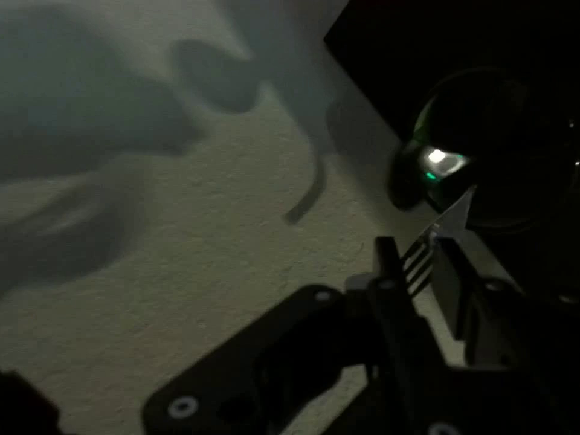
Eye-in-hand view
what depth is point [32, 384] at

6.7 inches.

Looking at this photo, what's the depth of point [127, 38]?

10.8 inches.

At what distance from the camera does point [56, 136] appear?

8.7 inches.

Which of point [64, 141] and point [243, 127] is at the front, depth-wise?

Point [64, 141].

